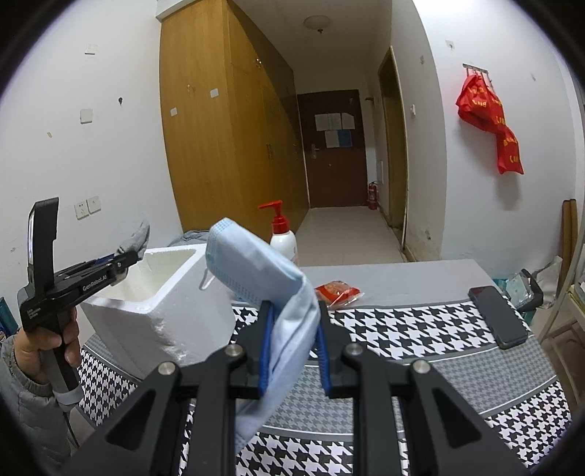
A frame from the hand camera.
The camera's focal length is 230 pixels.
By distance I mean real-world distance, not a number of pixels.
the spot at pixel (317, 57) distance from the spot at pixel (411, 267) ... 363 cm
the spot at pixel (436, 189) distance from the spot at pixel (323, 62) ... 315 cm
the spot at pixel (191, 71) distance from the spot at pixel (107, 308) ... 167 cm
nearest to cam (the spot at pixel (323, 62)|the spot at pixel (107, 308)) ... the spot at pixel (107, 308)
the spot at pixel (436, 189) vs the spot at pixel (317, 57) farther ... the spot at pixel (317, 57)
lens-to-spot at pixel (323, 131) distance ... 334 cm
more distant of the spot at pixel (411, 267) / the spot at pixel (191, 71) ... the spot at pixel (191, 71)
